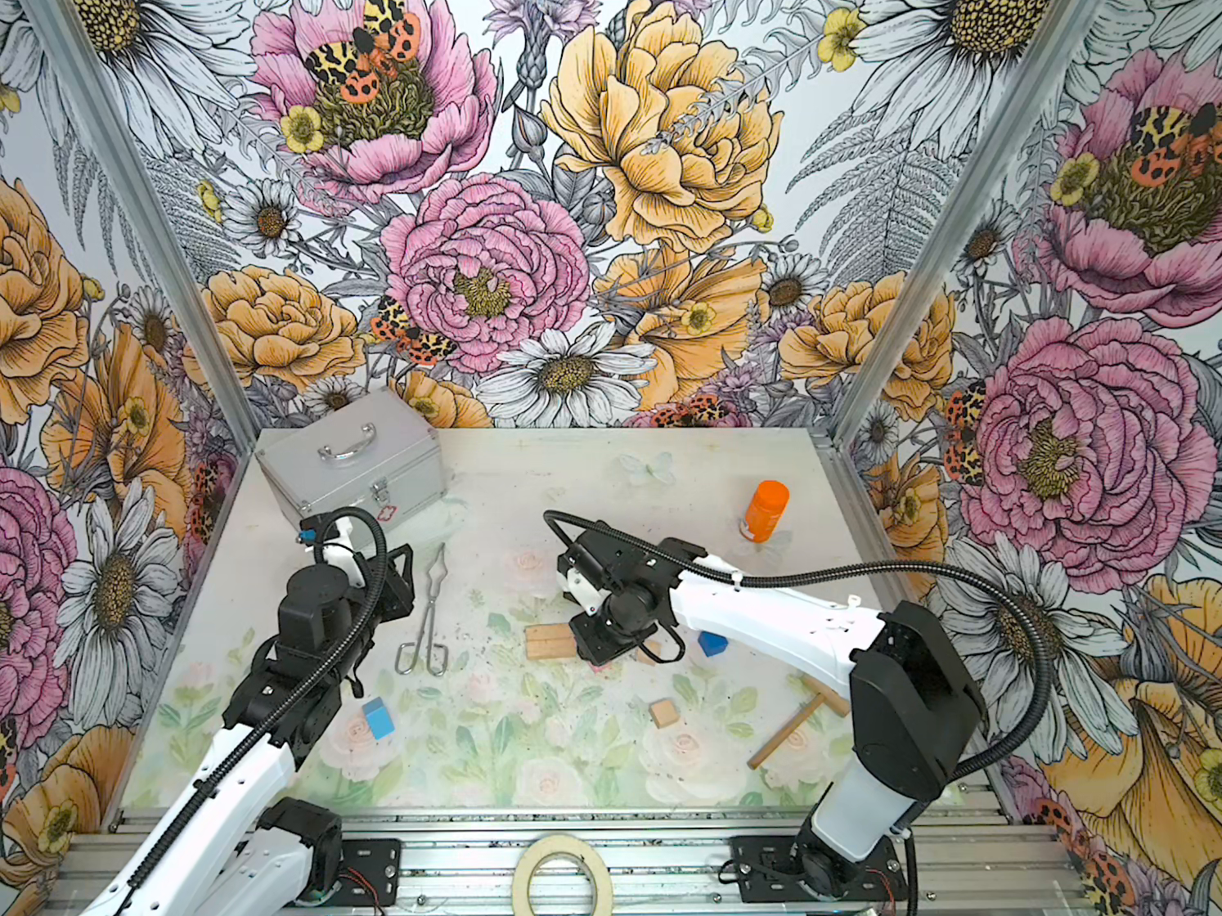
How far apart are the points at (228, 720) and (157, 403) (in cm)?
61.1
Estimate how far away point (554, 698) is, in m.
0.898
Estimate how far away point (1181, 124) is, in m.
0.639
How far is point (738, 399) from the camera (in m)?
1.228
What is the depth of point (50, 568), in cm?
73.9
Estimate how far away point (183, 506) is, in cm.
103.4
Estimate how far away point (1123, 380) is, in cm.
69.9
